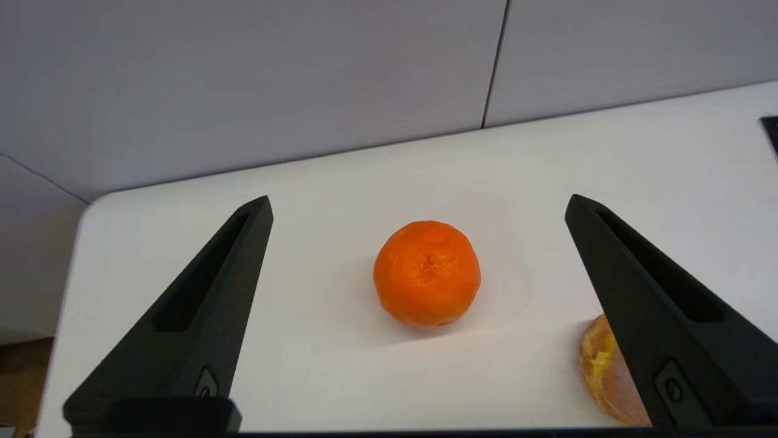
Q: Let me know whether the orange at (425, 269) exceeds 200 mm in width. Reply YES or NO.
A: NO
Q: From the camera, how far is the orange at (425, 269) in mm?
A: 254 mm
